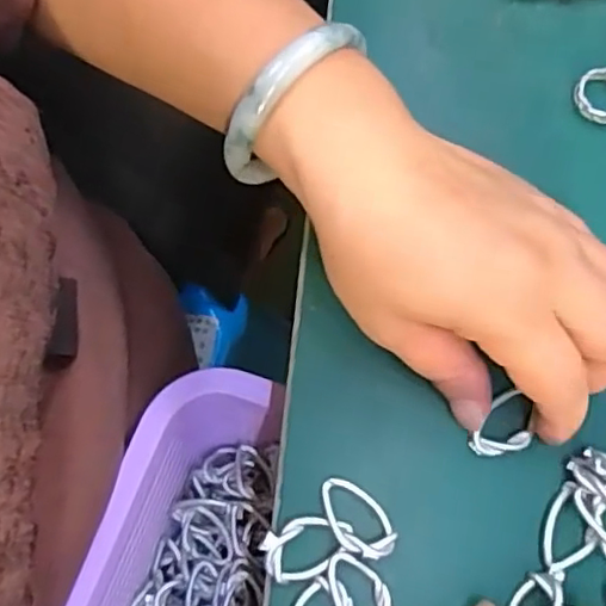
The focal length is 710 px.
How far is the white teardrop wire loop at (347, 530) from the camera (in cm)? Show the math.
Edge pixels: (338, 478), (376, 560)
Physical span ≈ 3.2 cm
Span in the image = √((376 - 338)² + (560 - 478)²) = 90 px
Distance from the camera = focal length × physical span / span in the image = 710 × 3.2 / 90 = 25.2 cm
